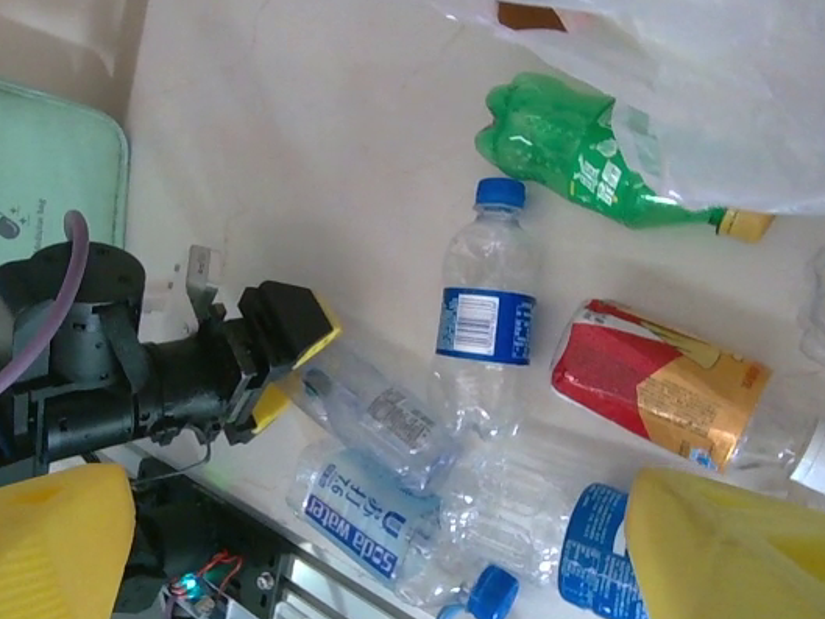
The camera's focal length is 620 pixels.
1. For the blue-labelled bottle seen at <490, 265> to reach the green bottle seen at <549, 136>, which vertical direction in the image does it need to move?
up
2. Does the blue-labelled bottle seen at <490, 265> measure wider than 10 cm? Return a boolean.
False
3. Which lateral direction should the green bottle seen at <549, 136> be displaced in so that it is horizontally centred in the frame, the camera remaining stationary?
left
